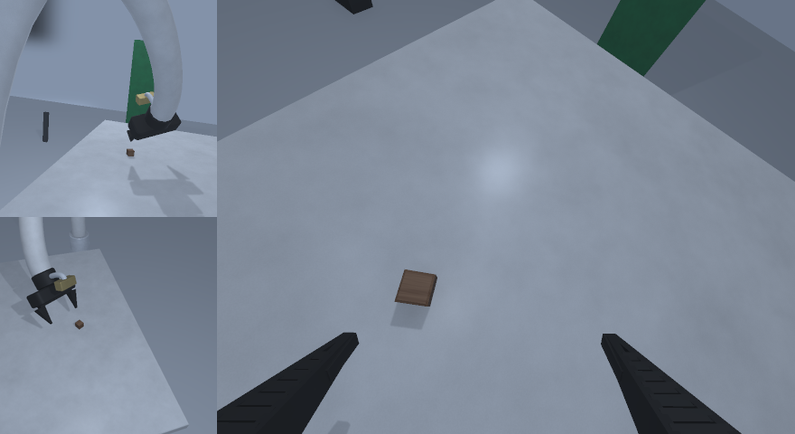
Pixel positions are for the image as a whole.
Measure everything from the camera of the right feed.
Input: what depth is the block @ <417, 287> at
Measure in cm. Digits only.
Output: 13.7
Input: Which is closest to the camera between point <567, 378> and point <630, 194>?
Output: point <567, 378>
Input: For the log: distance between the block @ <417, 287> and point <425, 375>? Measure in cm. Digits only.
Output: 5.4
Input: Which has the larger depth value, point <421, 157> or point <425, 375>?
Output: point <421, 157>
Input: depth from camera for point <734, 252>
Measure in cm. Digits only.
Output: 22.4
